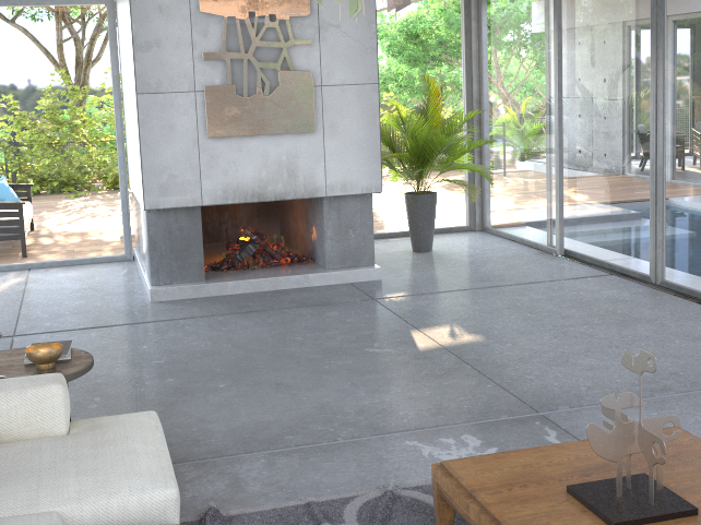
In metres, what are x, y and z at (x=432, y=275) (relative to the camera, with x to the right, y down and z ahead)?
(0.73, 0.11, 8.62)

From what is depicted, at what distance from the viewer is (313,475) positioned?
439 cm

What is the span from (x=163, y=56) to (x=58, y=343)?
3395mm

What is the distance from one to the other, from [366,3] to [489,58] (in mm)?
2682

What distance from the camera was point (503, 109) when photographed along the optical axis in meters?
10.2

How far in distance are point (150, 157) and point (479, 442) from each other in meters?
4.19

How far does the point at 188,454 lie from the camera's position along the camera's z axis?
4.69 metres

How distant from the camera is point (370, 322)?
7063mm

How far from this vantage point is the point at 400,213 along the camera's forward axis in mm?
10769

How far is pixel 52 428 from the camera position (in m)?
4.19

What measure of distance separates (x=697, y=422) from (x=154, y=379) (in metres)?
3.09

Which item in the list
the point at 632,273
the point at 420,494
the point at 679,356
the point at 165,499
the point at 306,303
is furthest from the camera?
the point at 632,273

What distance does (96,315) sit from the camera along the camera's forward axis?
7.60 metres

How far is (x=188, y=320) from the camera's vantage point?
734cm

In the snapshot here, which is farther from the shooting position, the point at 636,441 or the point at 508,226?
the point at 508,226

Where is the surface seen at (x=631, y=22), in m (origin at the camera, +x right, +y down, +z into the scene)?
(2.30, -1.97, 7.88)

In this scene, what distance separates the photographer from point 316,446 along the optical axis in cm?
473

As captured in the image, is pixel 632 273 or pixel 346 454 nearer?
pixel 346 454

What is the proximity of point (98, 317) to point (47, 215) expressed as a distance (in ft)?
8.50

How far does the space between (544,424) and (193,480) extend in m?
1.77

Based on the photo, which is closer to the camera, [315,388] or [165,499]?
[165,499]

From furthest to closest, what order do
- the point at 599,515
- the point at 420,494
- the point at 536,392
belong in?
the point at 536,392 → the point at 420,494 → the point at 599,515

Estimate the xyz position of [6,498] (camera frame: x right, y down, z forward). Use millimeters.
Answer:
(-1250, 854, 3536)
